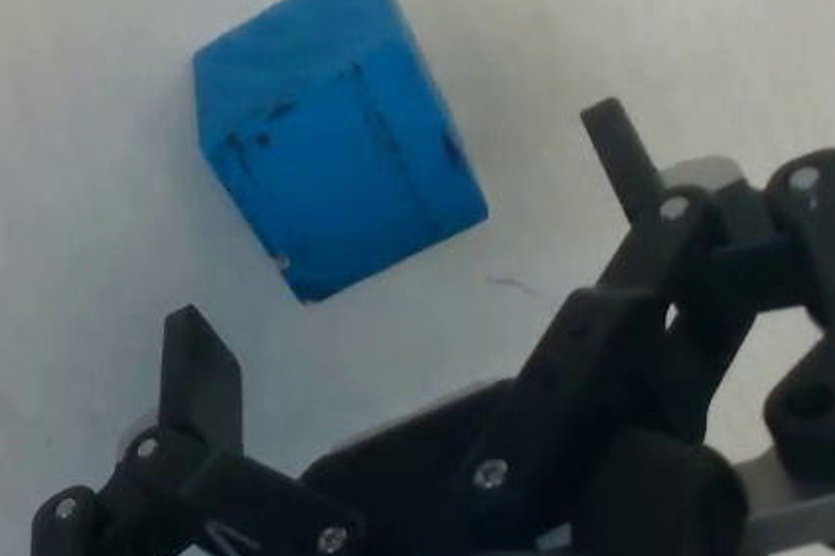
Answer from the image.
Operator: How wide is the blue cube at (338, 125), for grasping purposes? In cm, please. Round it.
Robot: 5 cm.
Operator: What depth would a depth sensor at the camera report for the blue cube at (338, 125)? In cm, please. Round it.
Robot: 25 cm.
